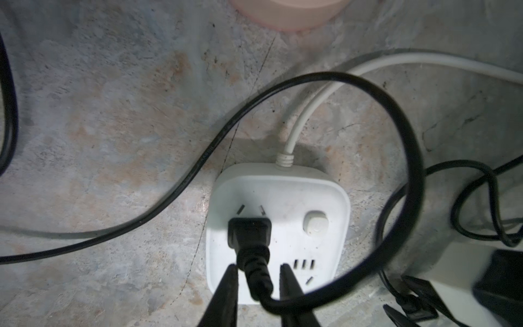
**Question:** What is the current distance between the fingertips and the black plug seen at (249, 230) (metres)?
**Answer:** 0.021

